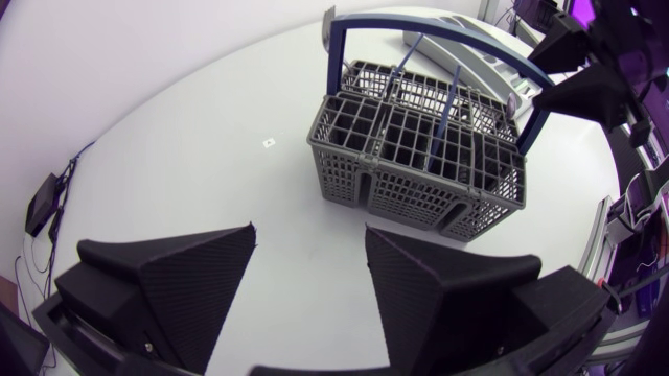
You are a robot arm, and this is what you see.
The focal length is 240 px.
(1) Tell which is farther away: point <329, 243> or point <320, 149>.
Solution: point <329, 243>
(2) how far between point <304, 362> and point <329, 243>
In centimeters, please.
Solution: 15.2
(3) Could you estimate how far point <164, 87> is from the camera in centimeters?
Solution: 51.6
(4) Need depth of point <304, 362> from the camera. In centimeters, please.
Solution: 20.1
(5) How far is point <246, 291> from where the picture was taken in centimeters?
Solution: 25.1
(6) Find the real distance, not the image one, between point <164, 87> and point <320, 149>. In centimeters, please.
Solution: 57.1
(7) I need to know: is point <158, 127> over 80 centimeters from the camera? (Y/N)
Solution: N
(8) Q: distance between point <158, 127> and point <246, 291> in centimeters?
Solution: 40.5
